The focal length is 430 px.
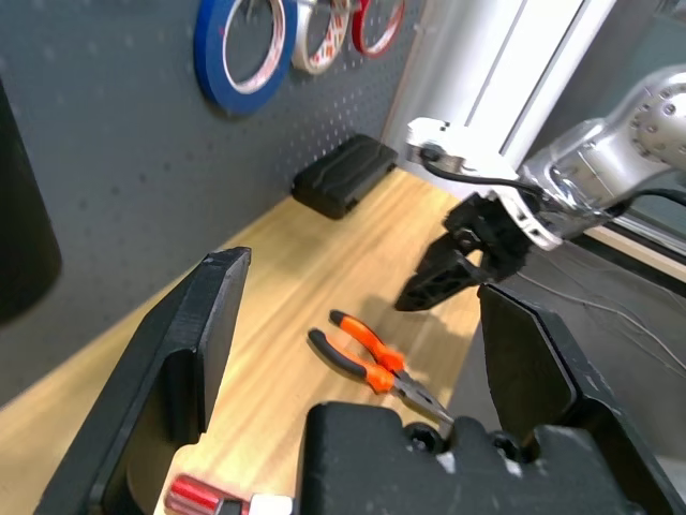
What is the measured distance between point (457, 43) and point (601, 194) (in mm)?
616

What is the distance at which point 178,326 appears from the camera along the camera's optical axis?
8.4 centimetres

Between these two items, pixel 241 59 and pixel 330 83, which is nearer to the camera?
pixel 241 59

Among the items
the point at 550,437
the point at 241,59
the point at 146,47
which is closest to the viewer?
the point at 550,437

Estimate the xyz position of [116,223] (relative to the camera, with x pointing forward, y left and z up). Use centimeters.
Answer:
(29.8, 15.8, 2.6)

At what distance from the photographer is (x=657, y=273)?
1670 mm

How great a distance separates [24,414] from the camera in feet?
1.027

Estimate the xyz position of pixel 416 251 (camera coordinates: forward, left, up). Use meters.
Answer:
(0.544, -0.099, 0.011)

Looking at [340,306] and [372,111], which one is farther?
[372,111]

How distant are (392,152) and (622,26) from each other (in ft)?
3.876

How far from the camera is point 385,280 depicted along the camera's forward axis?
1.611 feet

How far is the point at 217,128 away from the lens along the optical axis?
1.164 ft

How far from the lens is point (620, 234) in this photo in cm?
181.5

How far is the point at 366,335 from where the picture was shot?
1.371ft

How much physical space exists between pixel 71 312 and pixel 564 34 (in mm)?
878

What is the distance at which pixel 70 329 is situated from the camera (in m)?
0.307

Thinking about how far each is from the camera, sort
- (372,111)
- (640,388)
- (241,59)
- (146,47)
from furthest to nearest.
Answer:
(640,388) → (372,111) → (241,59) → (146,47)

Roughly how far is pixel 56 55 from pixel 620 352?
160.1 cm

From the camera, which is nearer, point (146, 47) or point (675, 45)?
point (146, 47)

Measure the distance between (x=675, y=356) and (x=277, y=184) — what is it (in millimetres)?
1521

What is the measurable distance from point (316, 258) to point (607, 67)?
1441 mm

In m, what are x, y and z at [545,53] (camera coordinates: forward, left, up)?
(0.776, -0.383, 0.385)

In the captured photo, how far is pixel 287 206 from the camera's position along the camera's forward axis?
21.94 inches
